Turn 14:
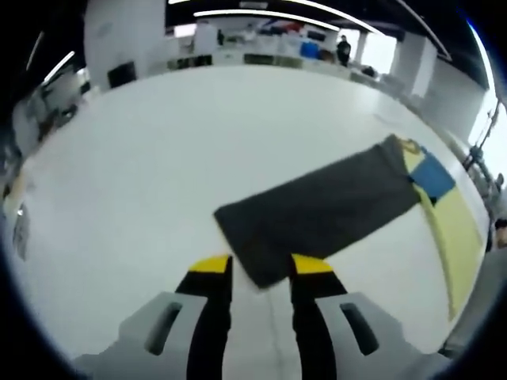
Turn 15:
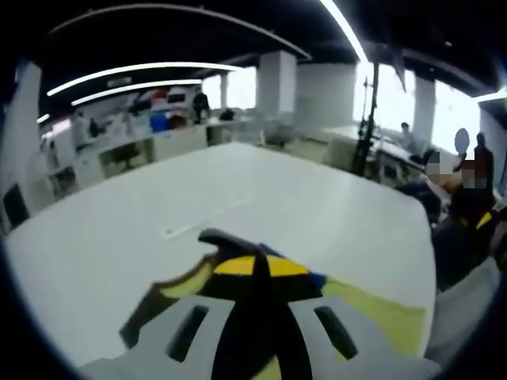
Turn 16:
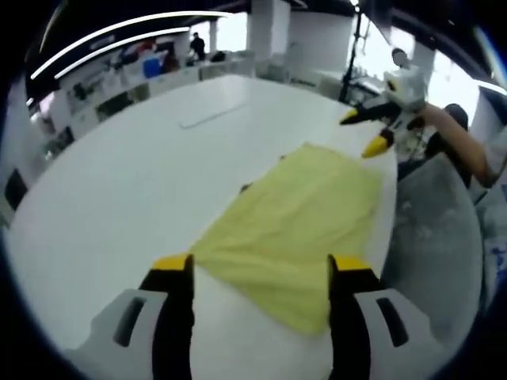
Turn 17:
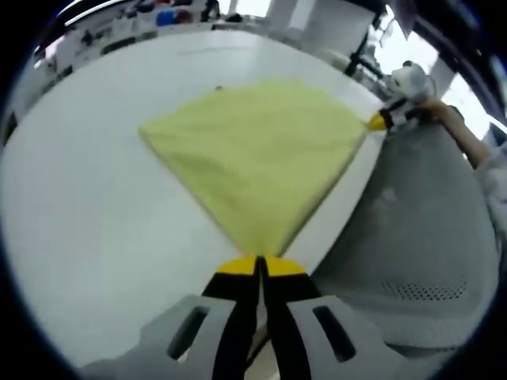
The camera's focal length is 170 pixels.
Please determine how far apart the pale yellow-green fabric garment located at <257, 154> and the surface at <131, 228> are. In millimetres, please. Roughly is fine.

about 144 millimetres

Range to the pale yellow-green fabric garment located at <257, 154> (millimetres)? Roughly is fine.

about 175 millimetres

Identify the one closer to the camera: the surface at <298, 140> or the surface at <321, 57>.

the surface at <298, 140>

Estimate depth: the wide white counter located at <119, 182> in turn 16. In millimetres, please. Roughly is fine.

about 287 millimetres

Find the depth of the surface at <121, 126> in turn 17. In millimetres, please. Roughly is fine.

about 164 millimetres

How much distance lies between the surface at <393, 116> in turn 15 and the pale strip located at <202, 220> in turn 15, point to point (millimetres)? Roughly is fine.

about 4614 millimetres

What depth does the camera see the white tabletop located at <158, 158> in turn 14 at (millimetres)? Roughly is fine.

about 209 millimetres

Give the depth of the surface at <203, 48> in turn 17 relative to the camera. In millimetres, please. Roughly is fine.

about 410 millimetres

